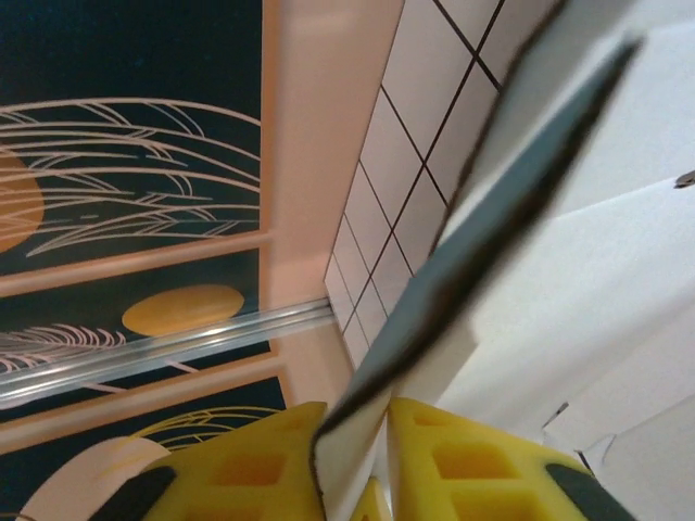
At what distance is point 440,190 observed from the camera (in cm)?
34.1

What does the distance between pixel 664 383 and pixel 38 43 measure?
0.404 m

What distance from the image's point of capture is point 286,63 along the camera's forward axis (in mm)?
346

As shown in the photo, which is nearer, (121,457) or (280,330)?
(121,457)

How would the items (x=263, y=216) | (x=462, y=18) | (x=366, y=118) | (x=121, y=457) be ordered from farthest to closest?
(x=121, y=457) → (x=263, y=216) → (x=366, y=118) → (x=462, y=18)

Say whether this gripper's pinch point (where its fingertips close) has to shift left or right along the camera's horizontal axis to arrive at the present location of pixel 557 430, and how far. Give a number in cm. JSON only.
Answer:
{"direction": "right", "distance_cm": 12.7}

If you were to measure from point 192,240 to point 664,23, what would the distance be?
470 millimetres

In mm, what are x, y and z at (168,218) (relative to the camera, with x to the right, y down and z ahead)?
(-193, -50, 464)

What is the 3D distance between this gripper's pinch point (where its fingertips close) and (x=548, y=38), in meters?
0.219

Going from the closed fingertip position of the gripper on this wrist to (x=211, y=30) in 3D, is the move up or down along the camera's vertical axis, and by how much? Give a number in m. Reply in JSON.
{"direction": "up", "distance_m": 0.201}

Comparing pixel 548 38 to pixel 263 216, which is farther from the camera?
pixel 263 216

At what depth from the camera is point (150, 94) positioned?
1.082ft

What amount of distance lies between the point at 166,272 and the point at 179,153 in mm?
217

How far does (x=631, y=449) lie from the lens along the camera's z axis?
0.728ft

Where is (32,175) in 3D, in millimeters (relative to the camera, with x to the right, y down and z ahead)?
(-264, -75, 355)

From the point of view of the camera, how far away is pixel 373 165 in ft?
1.479

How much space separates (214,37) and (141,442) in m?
0.611

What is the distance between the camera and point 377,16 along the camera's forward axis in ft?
1.100

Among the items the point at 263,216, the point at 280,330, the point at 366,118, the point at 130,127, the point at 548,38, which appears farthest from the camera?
the point at 280,330

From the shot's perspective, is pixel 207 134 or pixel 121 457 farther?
pixel 121 457

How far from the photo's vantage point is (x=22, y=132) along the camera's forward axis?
1.051 feet

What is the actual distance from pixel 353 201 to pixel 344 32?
21.9cm

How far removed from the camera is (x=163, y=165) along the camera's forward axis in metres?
0.396

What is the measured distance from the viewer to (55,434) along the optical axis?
65.0 cm

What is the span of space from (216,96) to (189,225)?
0.180 metres

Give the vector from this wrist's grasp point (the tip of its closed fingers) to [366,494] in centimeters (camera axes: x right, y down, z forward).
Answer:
(0.5, 4.6, 5.6)

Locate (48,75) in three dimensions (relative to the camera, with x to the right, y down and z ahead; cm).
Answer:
(-20.5, -13.0, 29.1)
